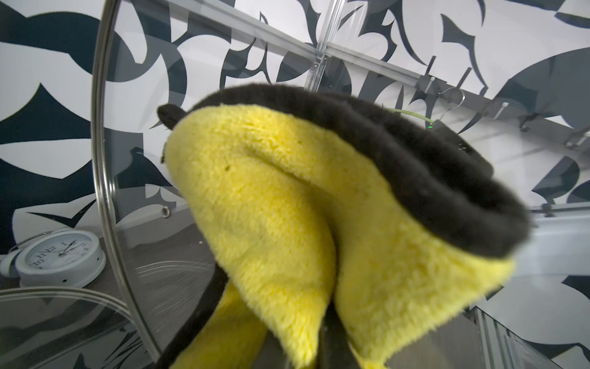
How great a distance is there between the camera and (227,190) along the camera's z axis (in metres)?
0.060

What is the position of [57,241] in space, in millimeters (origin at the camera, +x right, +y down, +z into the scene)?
(-371, 92, 314)

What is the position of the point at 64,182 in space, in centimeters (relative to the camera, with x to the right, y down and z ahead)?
(-38.7, 0.8, 33.7)

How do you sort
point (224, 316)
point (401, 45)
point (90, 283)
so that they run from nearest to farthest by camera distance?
point (224, 316), point (90, 283), point (401, 45)

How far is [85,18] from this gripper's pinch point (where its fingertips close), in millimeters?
425

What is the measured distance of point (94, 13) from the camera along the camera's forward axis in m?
0.281

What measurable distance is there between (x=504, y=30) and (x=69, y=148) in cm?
84.1

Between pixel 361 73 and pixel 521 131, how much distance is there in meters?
0.395

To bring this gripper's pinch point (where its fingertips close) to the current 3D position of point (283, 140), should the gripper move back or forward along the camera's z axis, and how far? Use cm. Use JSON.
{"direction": "back", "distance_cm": 3.8}

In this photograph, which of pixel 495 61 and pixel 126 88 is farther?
pixel 495 61

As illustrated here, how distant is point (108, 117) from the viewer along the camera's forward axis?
0.345 metres

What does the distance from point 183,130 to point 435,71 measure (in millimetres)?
628

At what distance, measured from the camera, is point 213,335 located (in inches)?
2.56

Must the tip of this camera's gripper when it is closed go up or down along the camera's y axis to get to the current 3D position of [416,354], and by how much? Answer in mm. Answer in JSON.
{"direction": "down", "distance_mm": 285}

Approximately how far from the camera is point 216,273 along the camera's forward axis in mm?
83

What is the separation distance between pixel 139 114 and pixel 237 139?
1.439 feet

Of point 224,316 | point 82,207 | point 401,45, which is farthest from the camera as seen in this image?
point 401,45

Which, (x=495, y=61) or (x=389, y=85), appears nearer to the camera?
(x=495, y=61)

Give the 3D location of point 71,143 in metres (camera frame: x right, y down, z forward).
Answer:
(-0.361, -0.050, 0.323)

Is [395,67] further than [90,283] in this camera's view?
Yes

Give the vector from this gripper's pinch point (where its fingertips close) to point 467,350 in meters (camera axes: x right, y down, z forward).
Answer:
(0.373, 0.312, 0.366)

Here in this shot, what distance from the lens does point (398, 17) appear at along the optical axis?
0.537 meters

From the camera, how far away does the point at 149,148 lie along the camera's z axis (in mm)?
419

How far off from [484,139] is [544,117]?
0.319 ft

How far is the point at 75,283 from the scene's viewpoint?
1.008ft

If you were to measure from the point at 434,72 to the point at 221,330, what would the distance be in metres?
0.642

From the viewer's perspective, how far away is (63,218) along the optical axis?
354 mm
